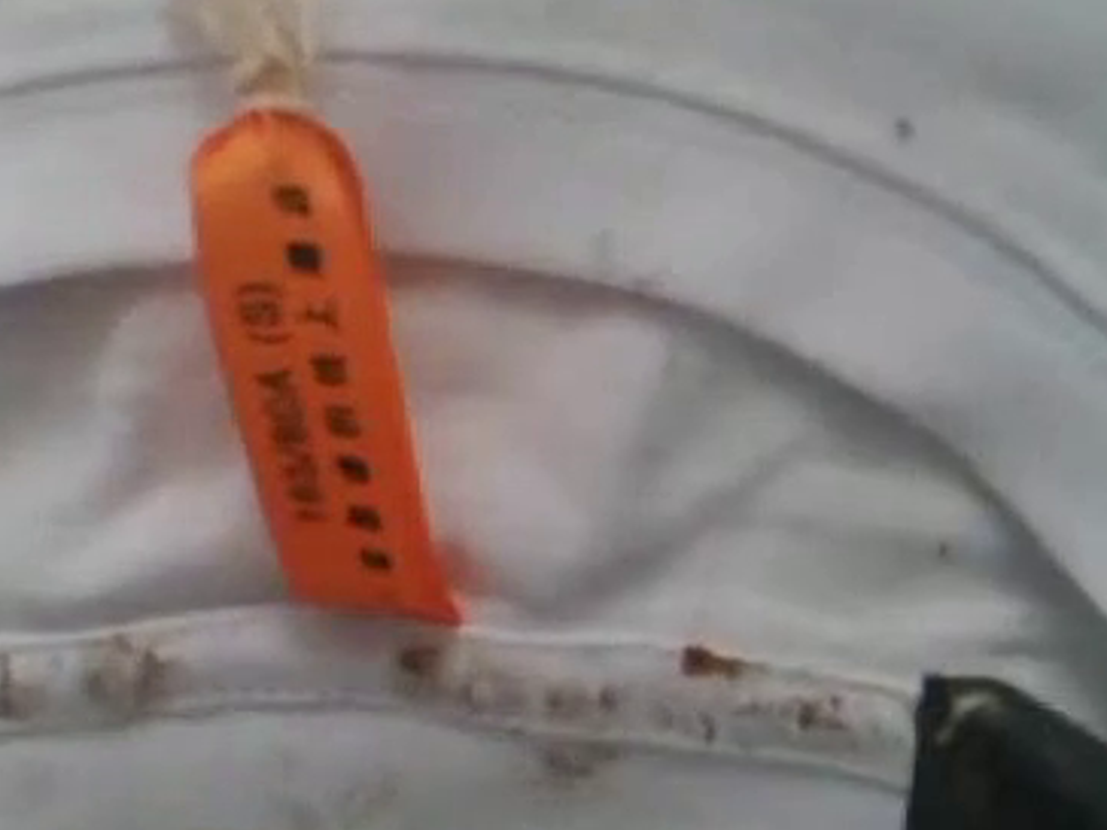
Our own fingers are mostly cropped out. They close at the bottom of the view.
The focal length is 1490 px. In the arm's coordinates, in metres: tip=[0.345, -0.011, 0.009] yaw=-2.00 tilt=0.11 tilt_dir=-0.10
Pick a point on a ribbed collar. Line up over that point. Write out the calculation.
Ribbed collar: pixel (412, 725)
Going straight down, the gripper lands at: (398, 691)
Gap right in the image ≈ 0.002 m
Gap up in the image ≈ -0.004 m
Image right, in the arm's axes = (cos(yaw), sin(yaw)) = (cos(-2.00), sin(-2.00)) = (-0.416, -0.909)
Image up, in the arm's axes = (-sin(yaw), cos(yaw)) = (0.909, -0.416)
Move = gap right × image right + gap up × image up = 0.002 × (-0.416, -0.909) + (-0.004) × (0.909, -0.416) = (-0.004, 0.000) m
New position = tip + move = (0.345, -0.011) + (-0.004, 0.000) = (0.341, -0.011) m
Distance to move = √((-0.004)² + 0.000²) = 0.004 m
Lined up already (within 0.02 m)? 0.004 < 0.02, so yes
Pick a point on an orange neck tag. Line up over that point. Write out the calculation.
Orange neck tag: pixel (311, 369)
Going straight down, the gripper lands at: (398, 691)
Gap right in the image ≈ -0.006 m
Gap up in the image ≈ 0.033 m
Image right, in the arm's axes = (cos(yaw), sin(yaw)) = (cos(-2.00), sin(-2.00)) = (-0.416, -0.909)
Image up, in the arm's axes = (-sin(yaw), cos(yaw)) = (0.909, -0.416)
Move = gap right × image right + gap up × image up = -0.006 × (-0.416, -0.909) + 0.033 × (0.909, -0.416) = (0.032, -0.008) m
New position = tip + move = (0.345, -0.011) + (0.032, -0.008) = (0.377, -0.019) m
Distance to move = √(0.032² + (-0.008)²) = 0.033 m
Lined up already (within 0.02 m)? 0.033 ≥ 0.02, so no
